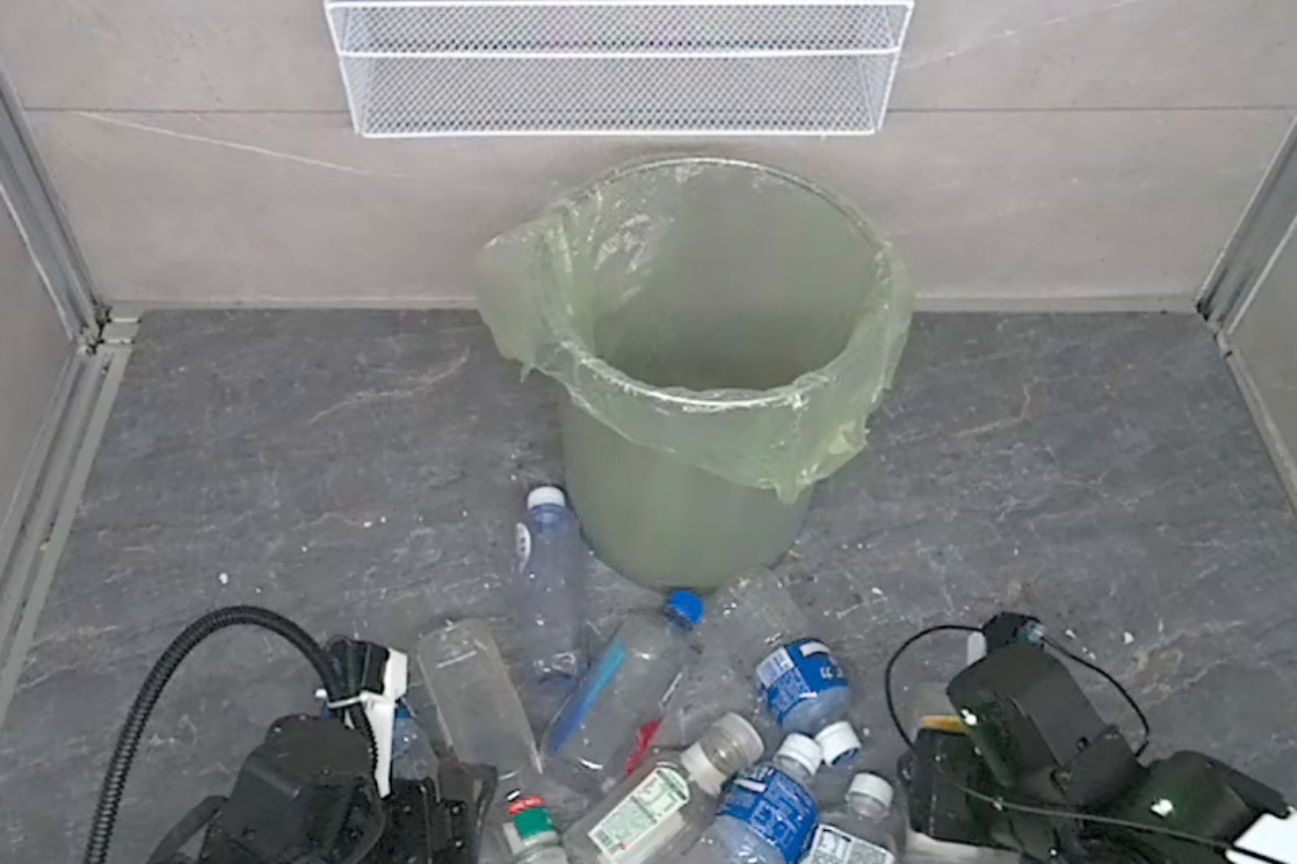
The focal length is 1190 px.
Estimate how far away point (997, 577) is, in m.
1.03
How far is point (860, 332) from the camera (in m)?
0.82
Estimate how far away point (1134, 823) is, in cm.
58.8
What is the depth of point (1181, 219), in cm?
118.8
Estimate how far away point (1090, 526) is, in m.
1.07
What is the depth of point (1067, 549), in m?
1.05
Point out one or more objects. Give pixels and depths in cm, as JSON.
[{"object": "clear bottle blue cap", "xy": [631, 668], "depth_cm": 95.7}, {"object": "grey mesh waste bin", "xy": [673, 518], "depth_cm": 97.1}, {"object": "white wire mesh shelf", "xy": [490, 43], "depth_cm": 95.2}, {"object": "clear empty plastic cup bottle", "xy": [479, 685], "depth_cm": 96.1}, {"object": "purple Ganten water bottle", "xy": [551, 557], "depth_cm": 102.8}, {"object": "green plastic bin liner", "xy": [708, 301], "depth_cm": 98.1}]
